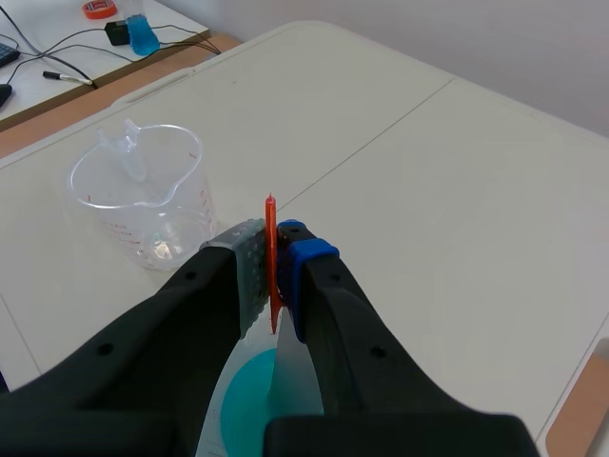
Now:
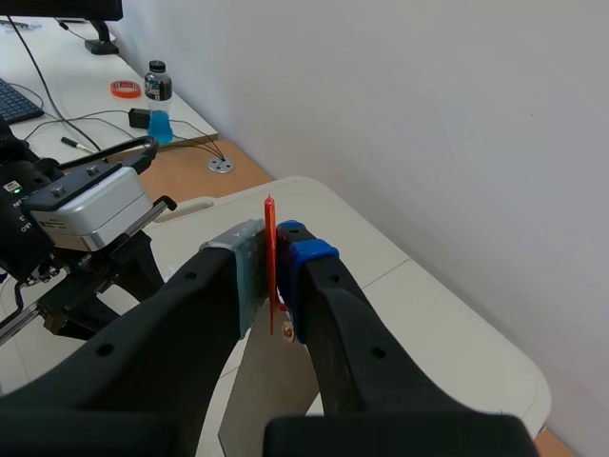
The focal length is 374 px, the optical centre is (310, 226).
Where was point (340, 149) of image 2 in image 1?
out of view
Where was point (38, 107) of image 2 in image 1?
[13, 48]
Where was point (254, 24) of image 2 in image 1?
out of view
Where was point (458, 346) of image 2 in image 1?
[541, 162]
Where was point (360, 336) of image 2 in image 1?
on the gripper
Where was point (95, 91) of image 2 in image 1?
[67, 17]
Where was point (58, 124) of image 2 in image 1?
[37, 61]
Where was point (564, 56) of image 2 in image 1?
out of view
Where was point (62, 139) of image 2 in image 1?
[44, 74]
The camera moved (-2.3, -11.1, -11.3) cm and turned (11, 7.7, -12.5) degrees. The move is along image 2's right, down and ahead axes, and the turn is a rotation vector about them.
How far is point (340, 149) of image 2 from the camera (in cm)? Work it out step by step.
Same point in image 1: out of view, so can't triangulate
Depth by eye: about 85.9 cm
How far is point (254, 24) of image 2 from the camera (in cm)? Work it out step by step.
Same point in image 1: out of view, so can't triangulate
Depth by eye: about 92.1 cm
